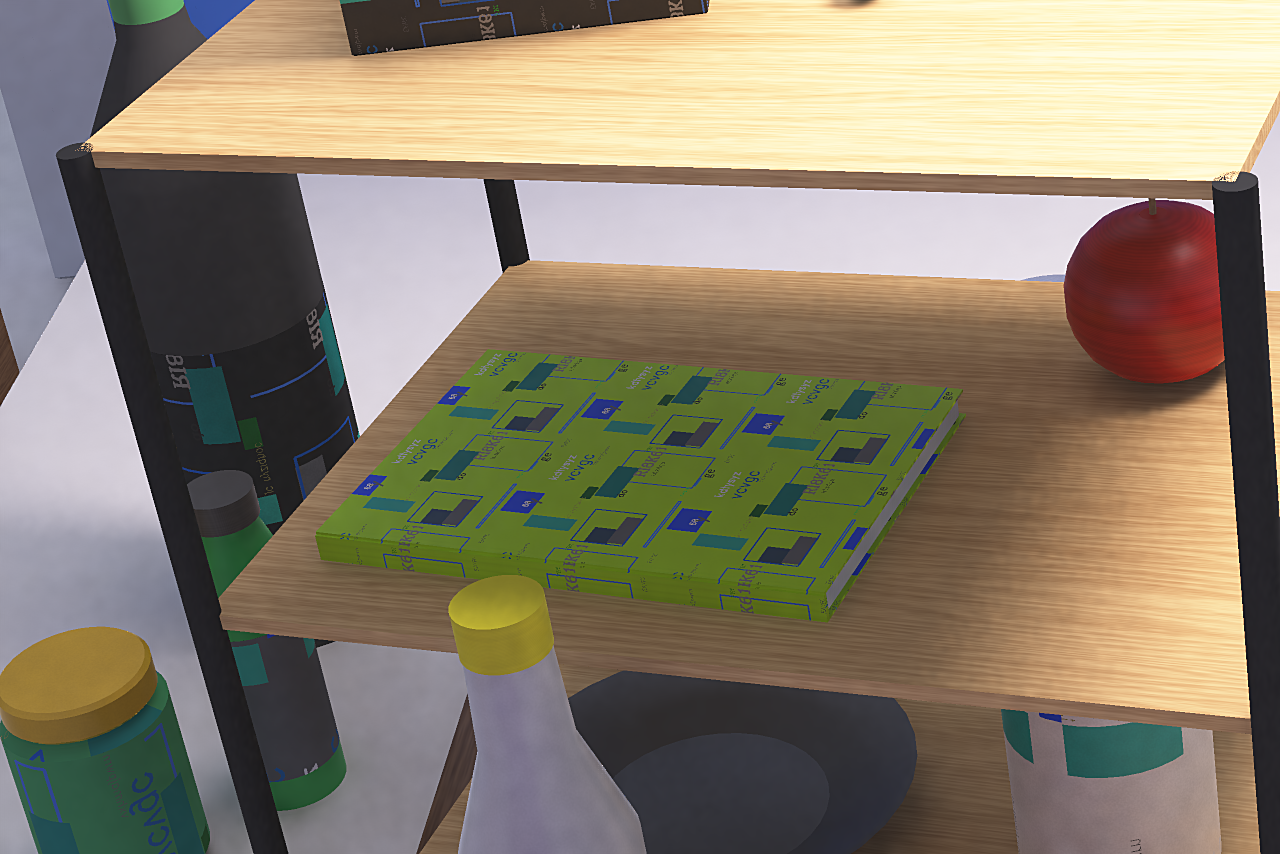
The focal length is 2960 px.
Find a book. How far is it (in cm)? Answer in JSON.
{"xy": [650, 481], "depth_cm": 103.0}
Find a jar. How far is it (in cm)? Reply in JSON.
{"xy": [98, 748], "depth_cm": 114.9}
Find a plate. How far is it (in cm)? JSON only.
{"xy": [748, 762], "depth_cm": 119.0}
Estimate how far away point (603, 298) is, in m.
1.182
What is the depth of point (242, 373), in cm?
126.6
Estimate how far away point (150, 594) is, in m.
1.400
